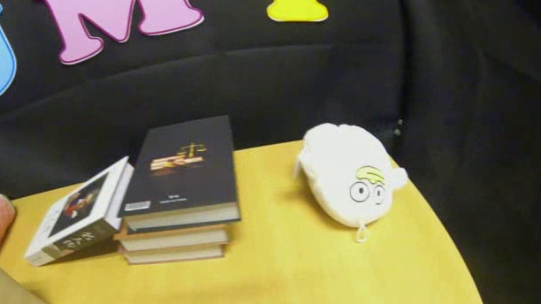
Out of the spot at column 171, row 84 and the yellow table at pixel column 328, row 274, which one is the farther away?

spot at column 171, row 84

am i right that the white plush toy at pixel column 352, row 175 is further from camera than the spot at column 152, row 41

no

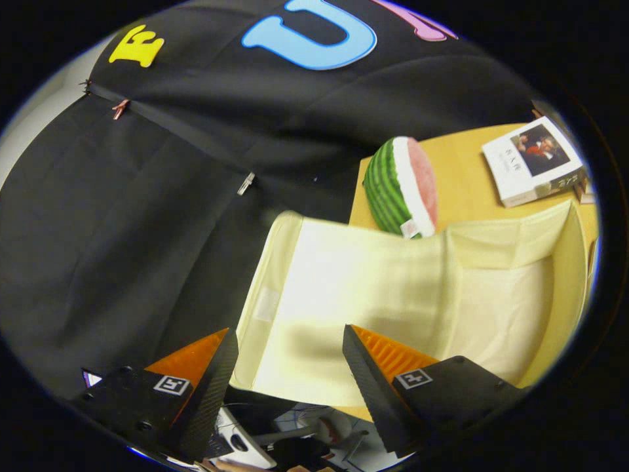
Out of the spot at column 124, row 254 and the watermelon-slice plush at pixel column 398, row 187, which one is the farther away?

spot at column 124, row 254

